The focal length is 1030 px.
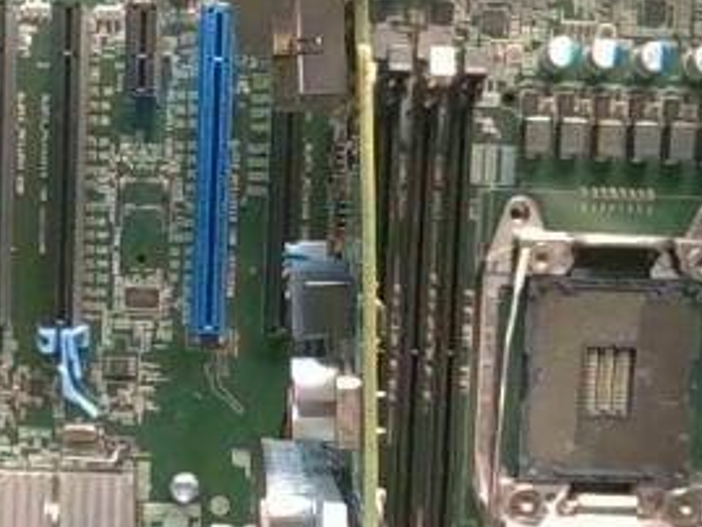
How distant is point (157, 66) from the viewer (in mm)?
282

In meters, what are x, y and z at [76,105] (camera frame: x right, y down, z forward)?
(-0.076, -0.044, 0.280)

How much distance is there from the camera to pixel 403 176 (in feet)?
0.966

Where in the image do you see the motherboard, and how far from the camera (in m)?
(76,418), 0.288 m

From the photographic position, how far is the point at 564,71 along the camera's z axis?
0.300 metres

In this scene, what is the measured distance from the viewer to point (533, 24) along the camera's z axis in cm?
29.9

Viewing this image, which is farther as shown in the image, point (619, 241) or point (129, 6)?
point (619, 241)

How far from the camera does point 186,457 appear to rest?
0.292m

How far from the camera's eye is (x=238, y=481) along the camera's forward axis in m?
0.294

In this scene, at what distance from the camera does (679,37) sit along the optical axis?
30.3 centimetres

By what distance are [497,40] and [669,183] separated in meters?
0.065

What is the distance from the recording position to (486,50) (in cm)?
29.7

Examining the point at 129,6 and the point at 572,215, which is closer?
the point at 129,6

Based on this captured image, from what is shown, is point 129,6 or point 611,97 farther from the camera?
point 611,97

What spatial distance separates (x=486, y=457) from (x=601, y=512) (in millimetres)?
36

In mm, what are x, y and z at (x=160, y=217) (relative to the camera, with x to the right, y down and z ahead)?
(-54, -13, 289)

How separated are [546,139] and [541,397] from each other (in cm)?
7.4

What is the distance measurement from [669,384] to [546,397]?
3.6 centimetres
